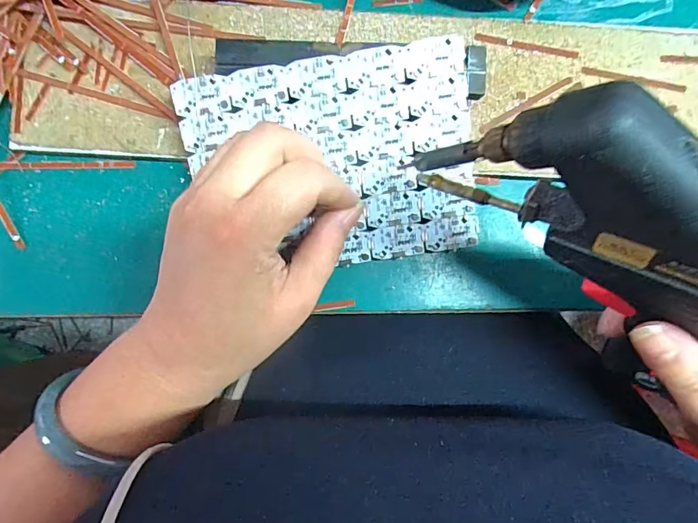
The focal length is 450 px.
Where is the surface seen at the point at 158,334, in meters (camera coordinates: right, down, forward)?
(-0.083, 0.032, 0.195)

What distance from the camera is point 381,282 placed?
25.8 centimetres

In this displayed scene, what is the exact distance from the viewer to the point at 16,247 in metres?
0.255

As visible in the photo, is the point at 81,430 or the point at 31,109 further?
the point at 31,109

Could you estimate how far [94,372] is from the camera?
0.689 ft

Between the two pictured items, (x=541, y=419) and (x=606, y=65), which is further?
(x=606, y=65)

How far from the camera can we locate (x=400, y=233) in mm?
245

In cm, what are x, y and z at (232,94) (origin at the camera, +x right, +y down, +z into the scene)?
(-5.9, -8.5, 22.6)

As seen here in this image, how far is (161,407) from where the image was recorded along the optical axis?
19.8cm

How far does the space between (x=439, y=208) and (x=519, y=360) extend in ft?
0.332

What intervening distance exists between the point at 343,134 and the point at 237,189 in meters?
0.075

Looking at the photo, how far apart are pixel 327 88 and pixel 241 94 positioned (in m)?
0.043

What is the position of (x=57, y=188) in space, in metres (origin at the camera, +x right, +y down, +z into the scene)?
(-0.168, -0.042, 0.257)

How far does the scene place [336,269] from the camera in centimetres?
25.2

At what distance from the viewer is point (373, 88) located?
22.6 cm

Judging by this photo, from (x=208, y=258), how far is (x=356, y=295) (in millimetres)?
101

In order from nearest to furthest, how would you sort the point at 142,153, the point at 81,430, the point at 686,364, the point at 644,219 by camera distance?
the point at 644,219 < the point at 686,364 < the point at 81,430 < the point at 142,153

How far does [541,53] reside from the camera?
0.253 m

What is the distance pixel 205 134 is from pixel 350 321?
0.127 meters

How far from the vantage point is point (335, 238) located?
218 mm

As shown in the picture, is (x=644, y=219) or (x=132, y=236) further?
(x=132, y=236)

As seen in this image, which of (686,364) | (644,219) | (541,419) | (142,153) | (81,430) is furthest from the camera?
(142,153)

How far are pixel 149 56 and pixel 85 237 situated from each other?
0.356ft
